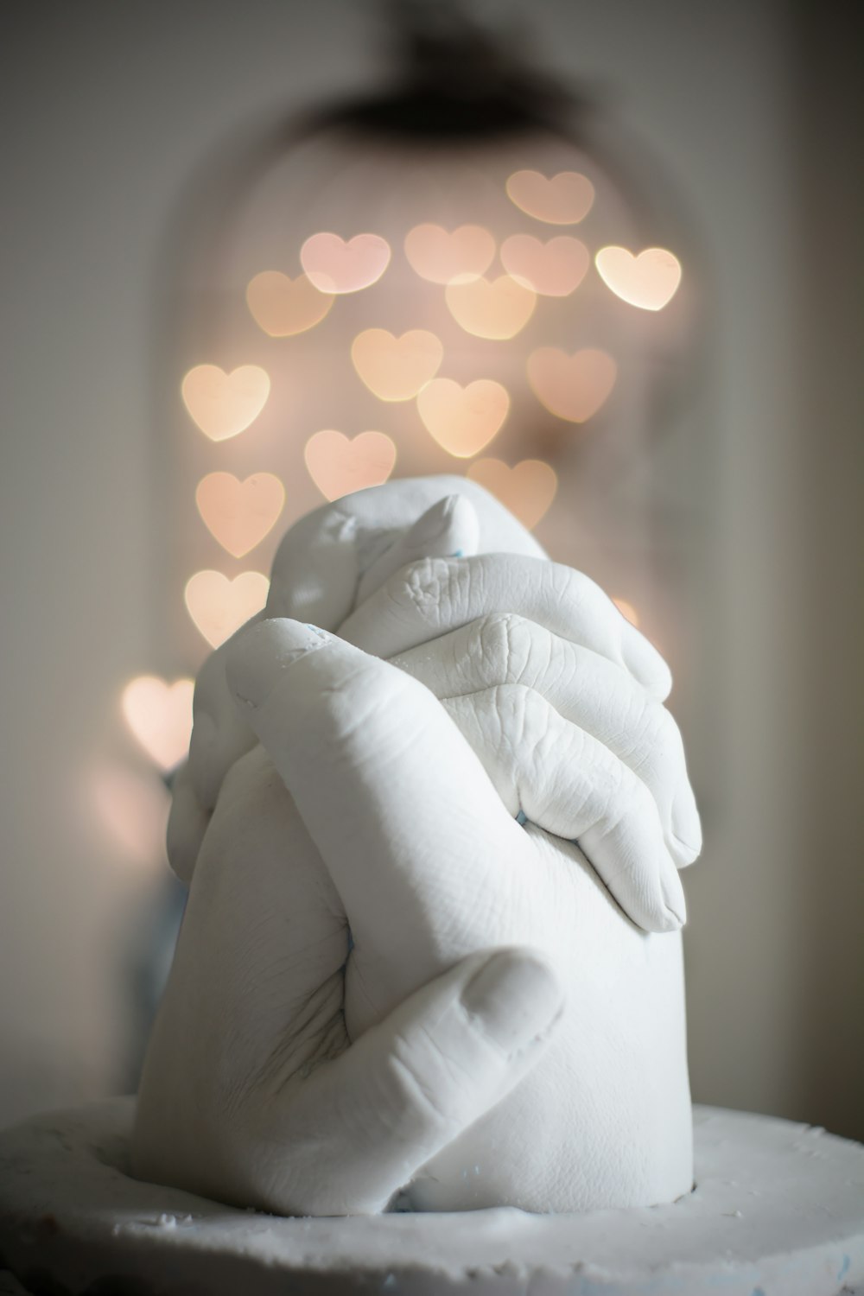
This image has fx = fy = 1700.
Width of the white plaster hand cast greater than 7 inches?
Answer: No.
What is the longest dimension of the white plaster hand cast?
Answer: Somewhere around 6.7 inches.
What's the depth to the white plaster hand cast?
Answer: Somewhere near 14.7 inches.
